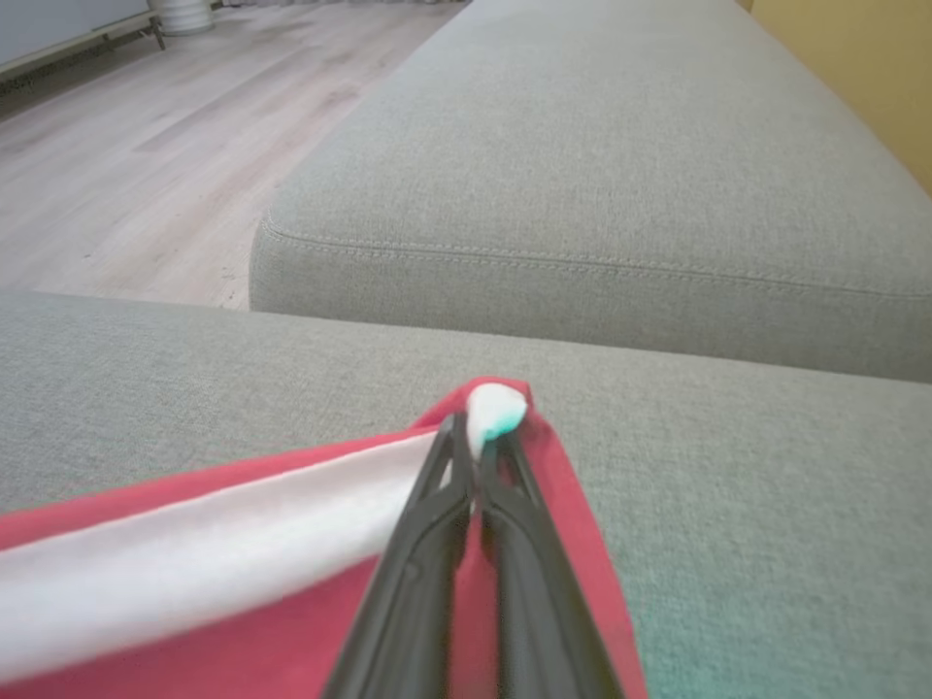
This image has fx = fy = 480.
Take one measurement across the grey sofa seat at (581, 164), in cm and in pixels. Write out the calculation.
Physical span ≈ 48.9 cm
Edges: (329, 137), (931, 202)
Span in pixels = √((931 - 329)² + (202 - 137)²) = 605 px
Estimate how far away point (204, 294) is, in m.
0.868
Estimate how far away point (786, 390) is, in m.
0.191
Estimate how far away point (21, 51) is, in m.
1.645
